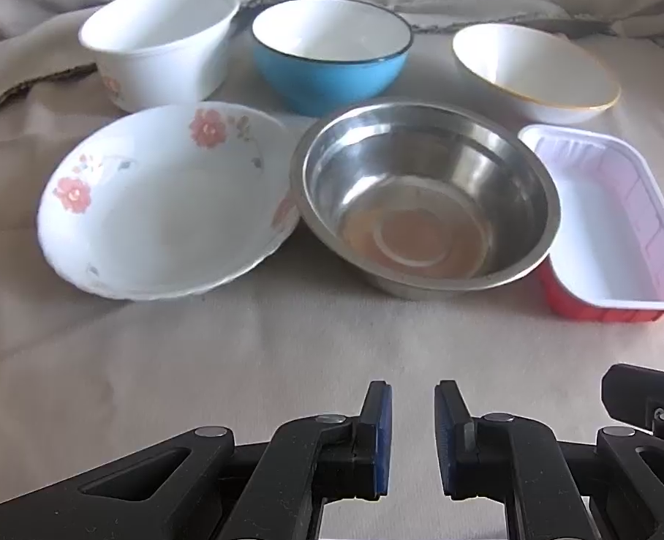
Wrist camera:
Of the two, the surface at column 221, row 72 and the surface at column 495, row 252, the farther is the surface at column 221, row 72.
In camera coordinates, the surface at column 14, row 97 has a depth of fifty centimetres.
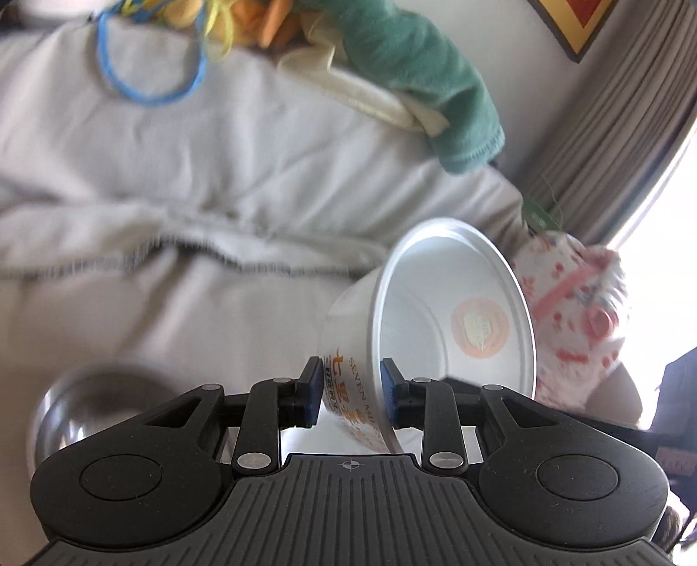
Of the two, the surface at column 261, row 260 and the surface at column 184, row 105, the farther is the surface at column 261, row 260.
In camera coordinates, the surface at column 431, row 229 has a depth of fifteen centimetres.
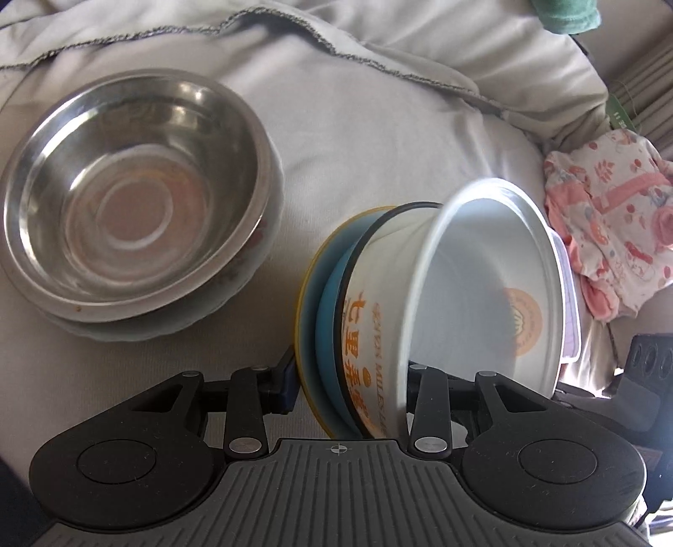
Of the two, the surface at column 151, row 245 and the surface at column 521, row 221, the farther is the surface at column 151, row 245.
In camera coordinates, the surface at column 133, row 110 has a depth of sixteen centimetres.
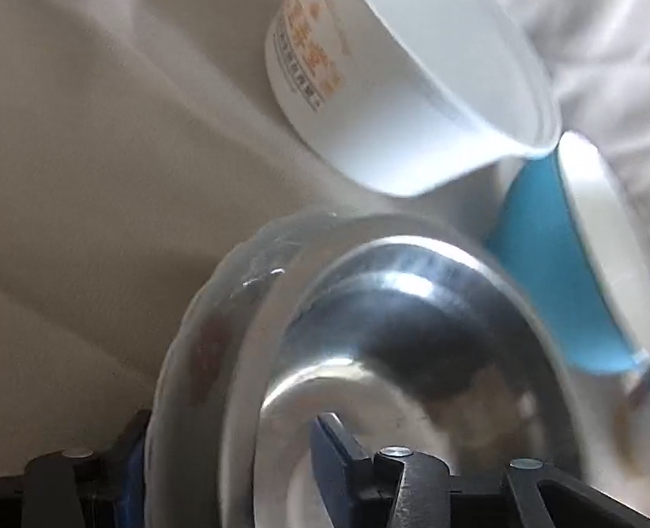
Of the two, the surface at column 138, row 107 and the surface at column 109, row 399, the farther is the surface at column 138, row 107.
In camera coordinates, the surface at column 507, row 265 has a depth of thirty centimetres.
